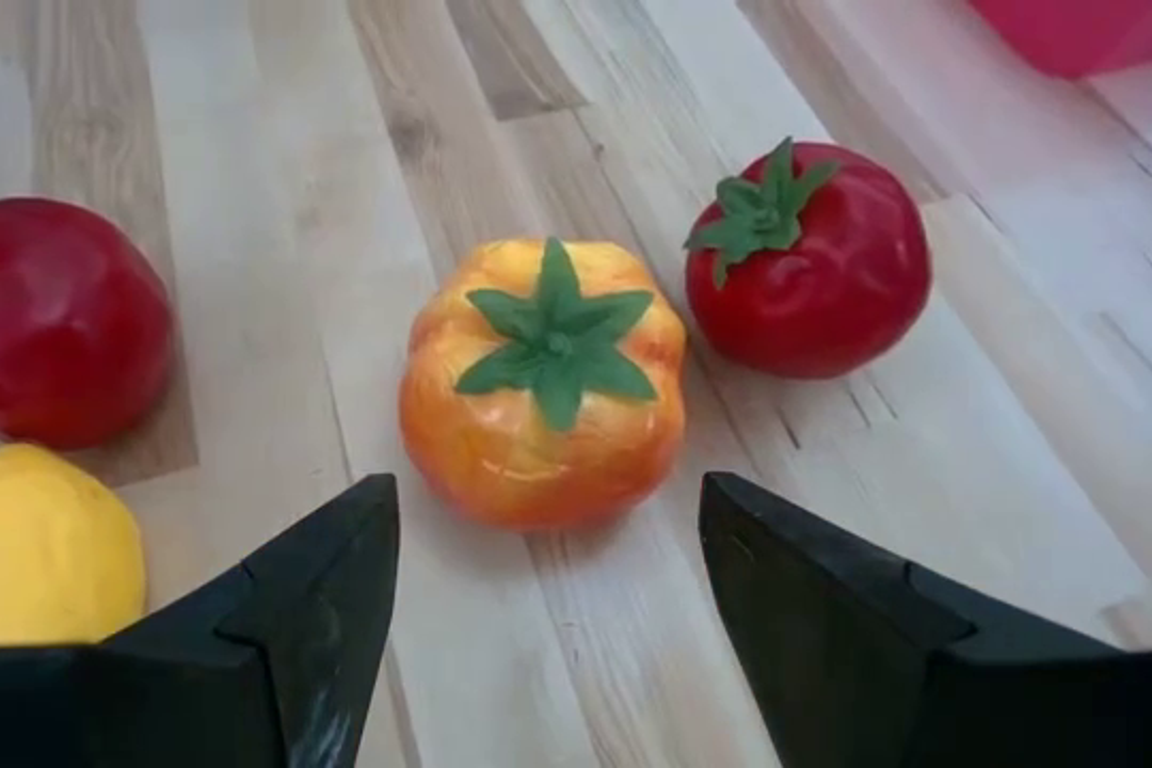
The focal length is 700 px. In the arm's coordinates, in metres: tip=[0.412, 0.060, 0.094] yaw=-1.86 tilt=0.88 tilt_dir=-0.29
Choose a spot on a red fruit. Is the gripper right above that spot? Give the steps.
Red fruit: at (35, 321)
Spot straight below the gripper: (527, 635)
Offset right in the image ≈ -0.126 m
Offset up in the image ≈ 0.065 m
Image right, in the arm's axes = (cos(yaw), sin(yaw)) = (cos(-1.86), sin(-1.86)) = (-0.285, -0.958)
Image up, in the arm's axes = (-sin(yaw), cos(yaw)) = (0.958, -0.285)
Move = offset right · image right + offset up · image up = -0.126 · (-0.285, -0.958) + 0.065 · (0.958, -0.285) = (0.098, 0.102) m
New position = tip + move = (0.412, 0.060) + (0.098, 0.102) = (0.510, 0.162) m
Distance to move = √(0.098² + 0.102²) = 0.141 m
Lined up (within 0.02 m)? 0.141 ≥ 0.02, so no
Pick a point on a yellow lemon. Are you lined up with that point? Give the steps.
Yellow lemon: at (24, 572)
Spot straight below the gripper: (527, 635)
Offset right in the image ≈ -0.117 m
Offset up in the image ≈ 0.004 m
Image right, in the arm's axes = (cos(yaw), sin(yaw)) = (cos(-1.86), sin(-1.86)) = (-0.285, -0.958)
Image up, in the arm's axes = (-sin(yaw), cos(yaw)) = (0.958, -0.285)
Move = offset right · image right + offset up · image up = -0.117 · (-0.285, -0.958) + 0.004 · (0.958, -0.285) = (0.037, 0.111) m
New position = tip + move = (0.412, 0.060) + (0.037, 0.111) = (0.449, 0.171) m
Distance to move = √(0.037² + 0.111²) = 0.117 m
Lined up (within 0.02 m)? 0.117 ≥ 0.02, so no
